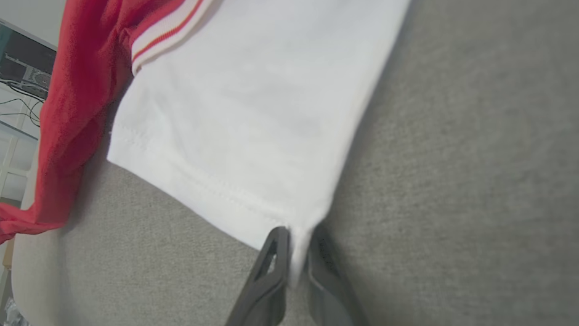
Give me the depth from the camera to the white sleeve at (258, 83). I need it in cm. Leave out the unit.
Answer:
10.4
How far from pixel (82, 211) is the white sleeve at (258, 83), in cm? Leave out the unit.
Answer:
20.6
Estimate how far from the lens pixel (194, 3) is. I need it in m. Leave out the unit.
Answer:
0.127
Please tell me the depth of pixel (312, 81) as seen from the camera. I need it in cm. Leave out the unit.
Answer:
9.1
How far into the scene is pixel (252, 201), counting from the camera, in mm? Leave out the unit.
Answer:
101
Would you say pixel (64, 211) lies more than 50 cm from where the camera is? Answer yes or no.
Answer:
no
